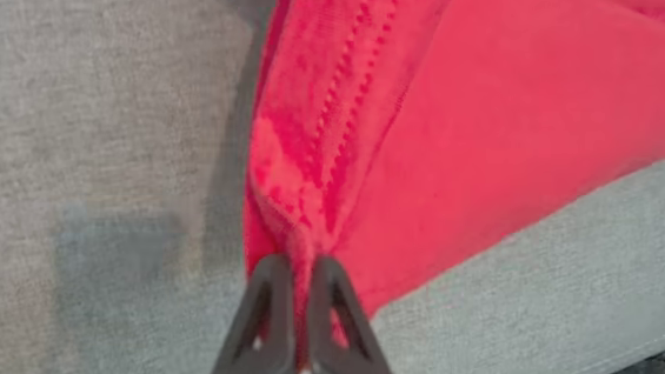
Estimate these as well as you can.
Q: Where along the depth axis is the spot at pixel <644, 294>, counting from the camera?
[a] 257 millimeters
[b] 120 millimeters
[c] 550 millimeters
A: a
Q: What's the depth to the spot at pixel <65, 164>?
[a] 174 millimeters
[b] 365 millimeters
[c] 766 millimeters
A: a
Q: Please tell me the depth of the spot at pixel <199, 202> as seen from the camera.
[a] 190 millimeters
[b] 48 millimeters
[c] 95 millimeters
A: a
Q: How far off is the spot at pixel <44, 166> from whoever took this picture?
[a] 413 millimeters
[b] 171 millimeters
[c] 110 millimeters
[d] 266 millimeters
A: b
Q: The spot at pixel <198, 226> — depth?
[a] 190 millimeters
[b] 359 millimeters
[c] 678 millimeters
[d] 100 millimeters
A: a
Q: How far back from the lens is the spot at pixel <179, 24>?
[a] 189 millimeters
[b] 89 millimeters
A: a
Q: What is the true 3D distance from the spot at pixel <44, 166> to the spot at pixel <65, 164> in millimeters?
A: 6 millimeters
